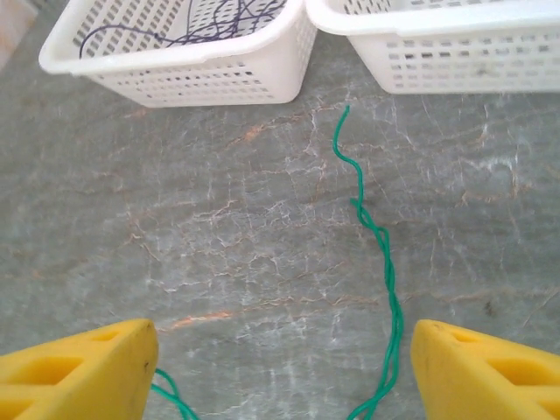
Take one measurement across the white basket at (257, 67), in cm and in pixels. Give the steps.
Physical span ≈ 25.0 cm
Edge pixels: (40, 53), (310, 53)
Span in pixels = 310 − 40 = 270 px
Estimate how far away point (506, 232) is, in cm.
21.9
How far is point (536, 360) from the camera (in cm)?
6.9
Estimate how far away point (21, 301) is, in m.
0.344
